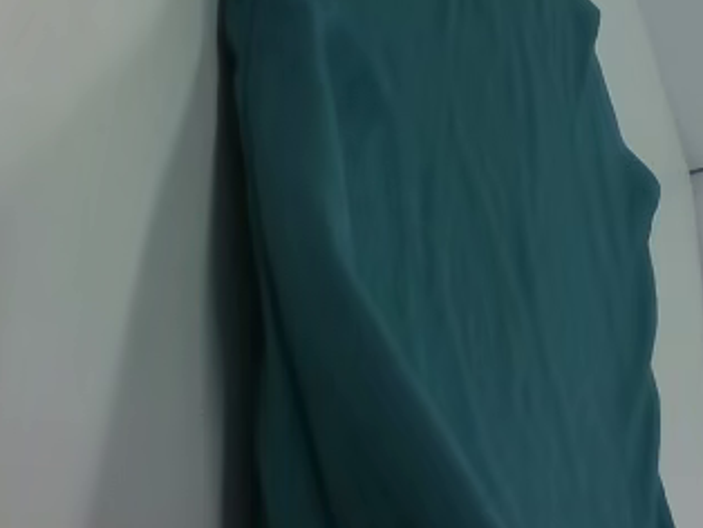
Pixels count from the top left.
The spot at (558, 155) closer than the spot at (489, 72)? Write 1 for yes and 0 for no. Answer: 0
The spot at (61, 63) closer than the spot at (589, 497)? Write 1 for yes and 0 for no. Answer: 1
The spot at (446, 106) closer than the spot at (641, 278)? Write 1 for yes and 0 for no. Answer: 1
